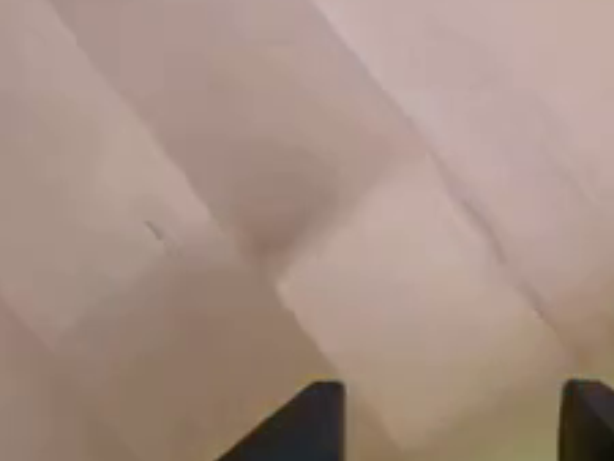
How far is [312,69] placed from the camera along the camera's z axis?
20.3cm

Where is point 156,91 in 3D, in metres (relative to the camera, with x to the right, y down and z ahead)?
(-0.033, -0.031, 0.201)

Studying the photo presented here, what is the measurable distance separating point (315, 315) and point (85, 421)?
0.055m

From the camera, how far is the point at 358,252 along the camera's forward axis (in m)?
0.201

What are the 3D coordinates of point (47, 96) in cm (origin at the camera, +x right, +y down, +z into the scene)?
(-5.6, -2.9, 19.9)

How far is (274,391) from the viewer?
199 millimetres

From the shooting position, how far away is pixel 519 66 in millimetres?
205

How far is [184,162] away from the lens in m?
0.200

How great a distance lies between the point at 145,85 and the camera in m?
0.200

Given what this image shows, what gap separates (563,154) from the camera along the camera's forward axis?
0.671 ft

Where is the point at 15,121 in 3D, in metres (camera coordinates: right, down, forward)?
(-0.063, -0.023, 0.199)

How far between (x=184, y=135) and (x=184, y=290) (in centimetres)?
3.4

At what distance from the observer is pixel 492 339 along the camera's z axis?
0.662ft

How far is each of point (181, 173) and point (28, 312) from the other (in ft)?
0.147

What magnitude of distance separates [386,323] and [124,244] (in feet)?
0.199

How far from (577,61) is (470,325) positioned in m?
0.067

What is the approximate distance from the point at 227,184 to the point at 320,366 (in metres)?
0.046

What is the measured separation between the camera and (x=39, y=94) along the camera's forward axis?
0.199m
